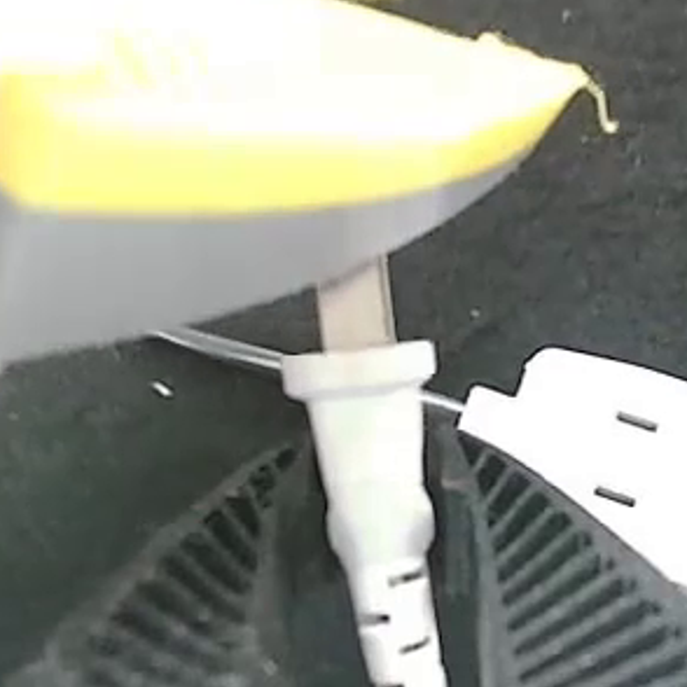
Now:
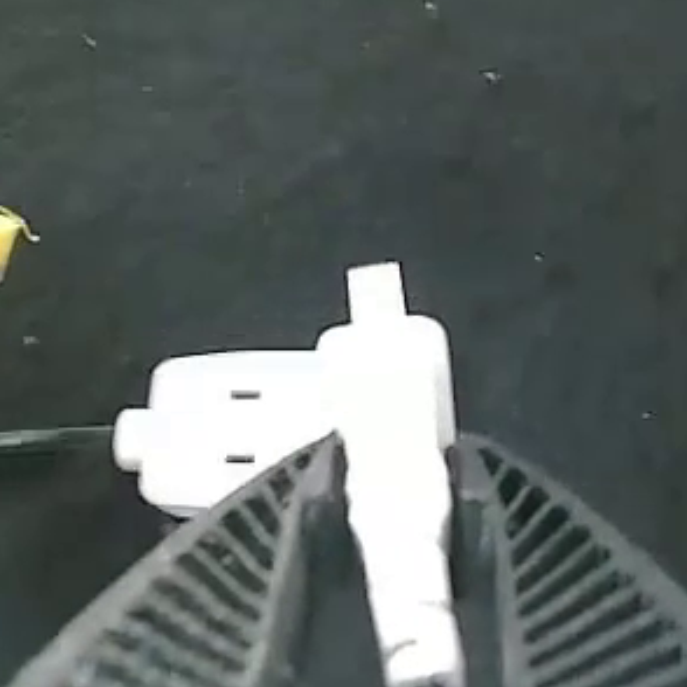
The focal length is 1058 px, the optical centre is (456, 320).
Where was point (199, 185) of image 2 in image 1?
[593, 145]
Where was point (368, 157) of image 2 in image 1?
out of view
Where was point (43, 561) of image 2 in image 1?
hidden
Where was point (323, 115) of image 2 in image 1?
out of view
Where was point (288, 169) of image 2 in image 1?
out of view
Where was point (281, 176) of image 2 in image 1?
out of view
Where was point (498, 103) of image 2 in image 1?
out of view
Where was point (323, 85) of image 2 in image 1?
out of view
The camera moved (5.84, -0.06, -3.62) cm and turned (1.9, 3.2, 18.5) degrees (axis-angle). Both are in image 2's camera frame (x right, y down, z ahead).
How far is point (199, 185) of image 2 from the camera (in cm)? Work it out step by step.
Match in image 1: (593, 145)
Lens distortion: small
With the camera's turn undone = (593, 145) rotated by (-1.9, -3.2, -18.5) degrees = (477, 156)
Shift in x = 477 − 199 = 278 px
Pixels from centre = 477 − 456 = 21 px
Depth = (focal length × move right − pixels from centre × move ahead) ÷ shift = (1058 × 5.84 − 21 × (-3.62)) ÷ 278 = (6178.72 − (-76.02)) ÷ 278 = 6254.74 ÷ 278 = 22.5 cm
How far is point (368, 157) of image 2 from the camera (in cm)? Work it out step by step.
Match in image 1: out of view, so can't triangulate
Estimated depth ≈ 22.7 cm
